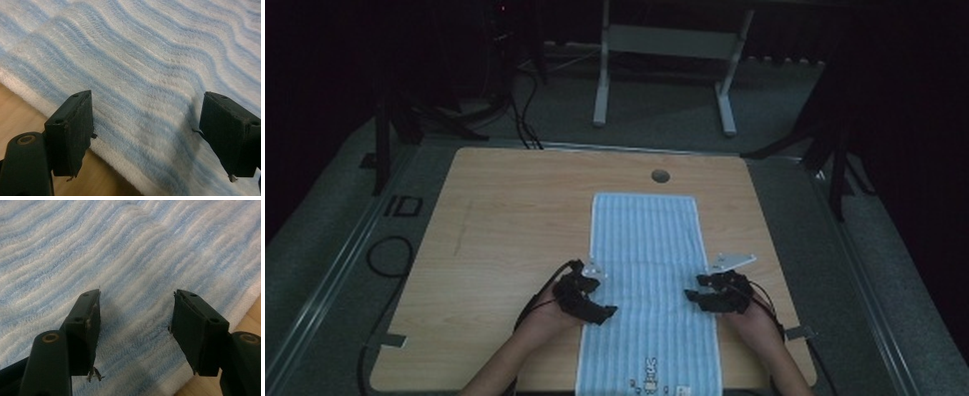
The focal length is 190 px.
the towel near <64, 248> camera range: 131 mm
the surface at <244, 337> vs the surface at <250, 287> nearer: the surface at <244, 337>
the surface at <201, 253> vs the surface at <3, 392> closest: the surface at <3, 392>
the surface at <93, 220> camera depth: 140 mm
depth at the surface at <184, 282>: 114 mm
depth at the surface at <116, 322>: 97 mm
